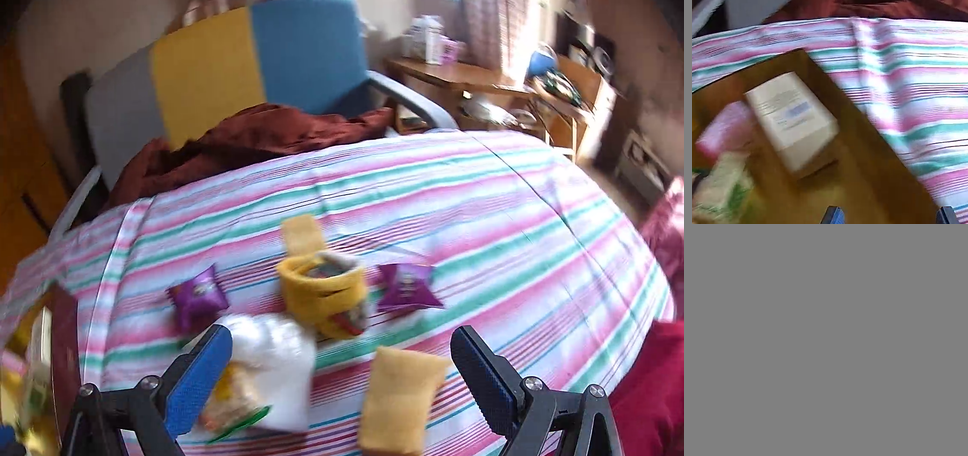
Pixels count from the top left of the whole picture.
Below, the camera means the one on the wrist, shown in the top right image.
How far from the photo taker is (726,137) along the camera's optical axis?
0.858ft

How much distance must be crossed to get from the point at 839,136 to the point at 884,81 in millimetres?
123

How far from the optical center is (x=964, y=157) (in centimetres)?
23.8

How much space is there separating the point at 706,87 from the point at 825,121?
171mm

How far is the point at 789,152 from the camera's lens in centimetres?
21.3

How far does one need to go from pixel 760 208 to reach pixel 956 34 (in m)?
0.44

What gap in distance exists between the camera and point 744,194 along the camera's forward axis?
229 mm

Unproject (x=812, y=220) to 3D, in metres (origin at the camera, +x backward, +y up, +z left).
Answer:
(-0.215, -0.093, 0.018)

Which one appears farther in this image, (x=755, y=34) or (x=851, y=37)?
(x=755, y=34)

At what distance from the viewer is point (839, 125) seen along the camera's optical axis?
281mm

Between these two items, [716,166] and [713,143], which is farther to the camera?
[713,143]

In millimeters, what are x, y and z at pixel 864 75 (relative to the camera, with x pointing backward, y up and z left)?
(-350, 50, -45)

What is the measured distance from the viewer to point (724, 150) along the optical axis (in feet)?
0.83

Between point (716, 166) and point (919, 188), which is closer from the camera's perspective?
point (919, 188)

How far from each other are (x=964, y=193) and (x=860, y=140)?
112 millimetres

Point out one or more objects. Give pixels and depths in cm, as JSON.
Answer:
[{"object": "shallow gold metal tray", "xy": [878, 186], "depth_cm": 22.9}]

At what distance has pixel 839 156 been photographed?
260 mm

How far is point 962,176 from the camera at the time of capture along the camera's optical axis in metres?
0.22
